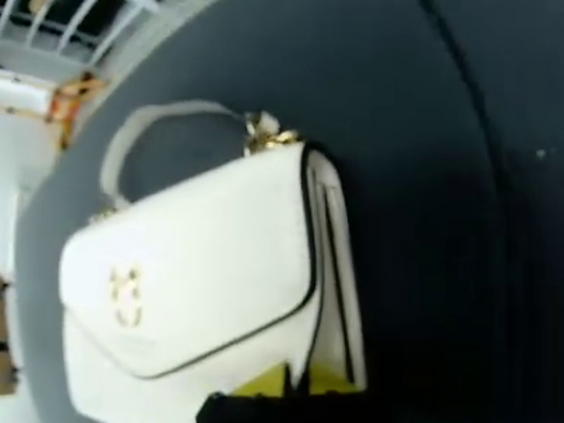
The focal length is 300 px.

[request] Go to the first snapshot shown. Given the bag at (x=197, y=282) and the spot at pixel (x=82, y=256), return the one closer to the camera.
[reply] bag at (x=197, y=282)
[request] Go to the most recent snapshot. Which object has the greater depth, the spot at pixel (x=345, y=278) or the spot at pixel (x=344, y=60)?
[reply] spot at pixel (x=344, y=60)
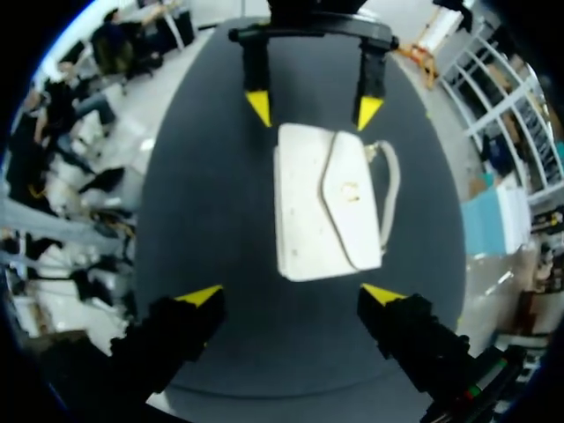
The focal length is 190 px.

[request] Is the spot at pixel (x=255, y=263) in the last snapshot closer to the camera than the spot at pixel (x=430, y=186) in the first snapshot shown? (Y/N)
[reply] N
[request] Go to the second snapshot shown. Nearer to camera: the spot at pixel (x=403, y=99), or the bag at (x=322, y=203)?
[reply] bag at (x=322, y=203)
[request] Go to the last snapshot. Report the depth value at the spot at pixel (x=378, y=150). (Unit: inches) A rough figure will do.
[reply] 13
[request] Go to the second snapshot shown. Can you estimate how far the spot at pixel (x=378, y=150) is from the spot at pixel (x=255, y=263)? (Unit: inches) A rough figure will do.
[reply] 12
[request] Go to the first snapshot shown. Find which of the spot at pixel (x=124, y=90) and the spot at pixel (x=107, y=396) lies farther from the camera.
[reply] spot at pixel (x=124, y=90)
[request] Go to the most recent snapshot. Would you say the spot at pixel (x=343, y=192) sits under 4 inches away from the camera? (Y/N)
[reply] N
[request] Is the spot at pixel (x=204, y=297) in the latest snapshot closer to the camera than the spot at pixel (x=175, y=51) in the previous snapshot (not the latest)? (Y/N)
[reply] Y
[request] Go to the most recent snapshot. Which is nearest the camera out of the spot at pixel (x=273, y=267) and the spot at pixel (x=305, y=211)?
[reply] spot at pixel (x=305, y=211)
